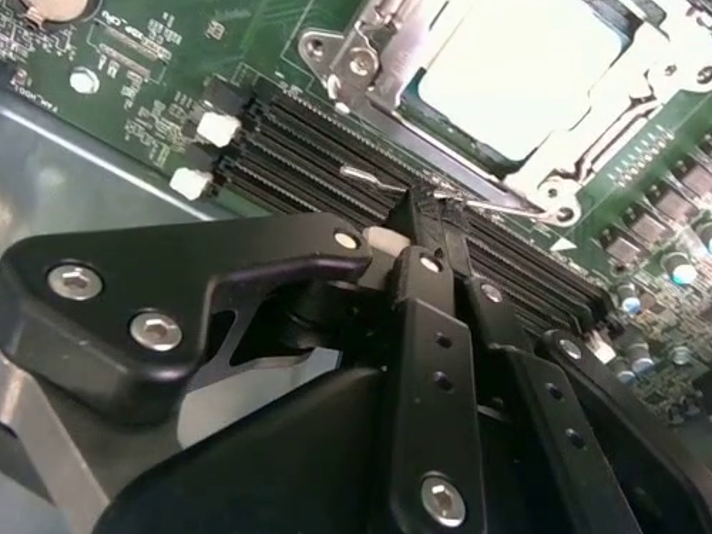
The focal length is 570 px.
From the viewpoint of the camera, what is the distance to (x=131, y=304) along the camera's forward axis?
0.07m

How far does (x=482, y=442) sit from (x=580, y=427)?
16 millimetres

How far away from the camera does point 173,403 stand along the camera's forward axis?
0.07 m

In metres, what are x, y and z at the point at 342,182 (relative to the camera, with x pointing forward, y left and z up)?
(0.178, 0.004, 0.027)

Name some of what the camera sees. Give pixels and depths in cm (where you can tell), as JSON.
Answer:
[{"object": "silver cpu cover", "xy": [403, 23], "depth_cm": 14.4}, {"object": "thin wire locking lever", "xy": [373, 180]}]

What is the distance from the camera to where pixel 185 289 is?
0.08m

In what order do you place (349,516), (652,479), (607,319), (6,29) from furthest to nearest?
(607,319)
(6,29)
(652,479)
(349,516)

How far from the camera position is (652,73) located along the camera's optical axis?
5.76 inches

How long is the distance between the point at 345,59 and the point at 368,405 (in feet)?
0.34

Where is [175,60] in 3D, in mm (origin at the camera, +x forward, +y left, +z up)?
(162, 51, 59)

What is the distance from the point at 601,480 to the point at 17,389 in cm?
7.7

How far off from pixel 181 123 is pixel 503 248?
11.0cm

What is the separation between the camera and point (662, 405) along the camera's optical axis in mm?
231

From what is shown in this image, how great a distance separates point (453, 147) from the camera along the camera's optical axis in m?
0.17

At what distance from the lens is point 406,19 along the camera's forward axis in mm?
143

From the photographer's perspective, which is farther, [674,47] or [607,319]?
[607,319]

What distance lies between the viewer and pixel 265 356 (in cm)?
10.5

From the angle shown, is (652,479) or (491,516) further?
(652,479)
